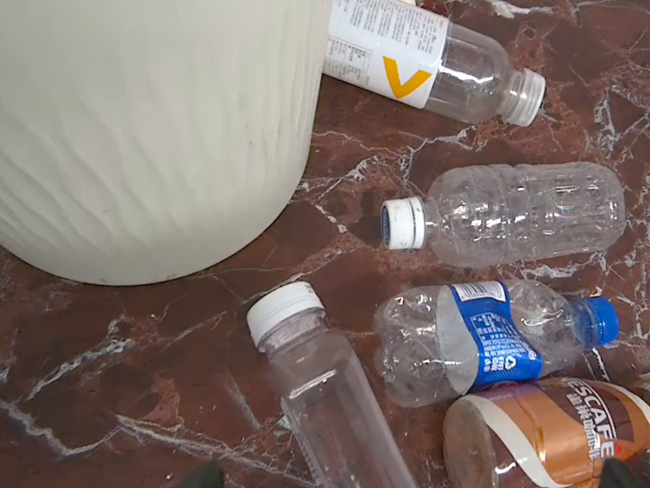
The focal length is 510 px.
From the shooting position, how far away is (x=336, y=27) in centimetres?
35.6

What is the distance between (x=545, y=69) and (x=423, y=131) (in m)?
0.143

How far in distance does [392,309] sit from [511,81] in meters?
0.196

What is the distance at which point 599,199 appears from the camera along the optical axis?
0.312m

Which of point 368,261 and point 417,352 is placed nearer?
point 417,352

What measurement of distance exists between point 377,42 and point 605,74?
241 millimetres

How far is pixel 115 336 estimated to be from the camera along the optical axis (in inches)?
12.87

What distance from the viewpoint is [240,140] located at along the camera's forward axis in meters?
0.241

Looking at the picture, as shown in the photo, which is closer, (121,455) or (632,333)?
(121,455)

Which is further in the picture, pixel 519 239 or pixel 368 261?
pixel 368 261

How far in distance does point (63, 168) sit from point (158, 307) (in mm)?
139

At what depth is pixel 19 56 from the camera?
0.507 ft

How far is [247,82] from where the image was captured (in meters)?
0.210

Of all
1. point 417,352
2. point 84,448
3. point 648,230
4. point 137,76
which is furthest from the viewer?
point 648,230

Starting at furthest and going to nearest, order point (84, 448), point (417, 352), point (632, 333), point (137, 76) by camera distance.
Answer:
point (632, 333)
point (84, 448)
point (417, 352)
point (137, 76)

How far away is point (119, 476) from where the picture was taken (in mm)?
298

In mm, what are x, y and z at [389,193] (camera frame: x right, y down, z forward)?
(50, -36, 375)

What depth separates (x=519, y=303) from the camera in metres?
0.311

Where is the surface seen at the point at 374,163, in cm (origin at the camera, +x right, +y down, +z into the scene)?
(4.1, -5.8, 38.4)

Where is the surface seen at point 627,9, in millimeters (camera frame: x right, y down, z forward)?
(319, -231, 473)

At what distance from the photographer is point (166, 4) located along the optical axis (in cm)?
15.4

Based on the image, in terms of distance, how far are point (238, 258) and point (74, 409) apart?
0.115 meters

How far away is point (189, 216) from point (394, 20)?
197 millimetres
